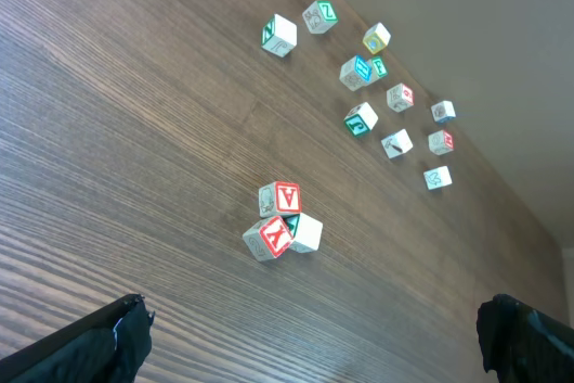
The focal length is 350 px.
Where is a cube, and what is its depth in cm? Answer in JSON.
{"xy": [279, 32], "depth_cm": 39.1}
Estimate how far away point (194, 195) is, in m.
0.310
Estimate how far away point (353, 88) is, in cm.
49.7
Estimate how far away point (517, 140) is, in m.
0.692
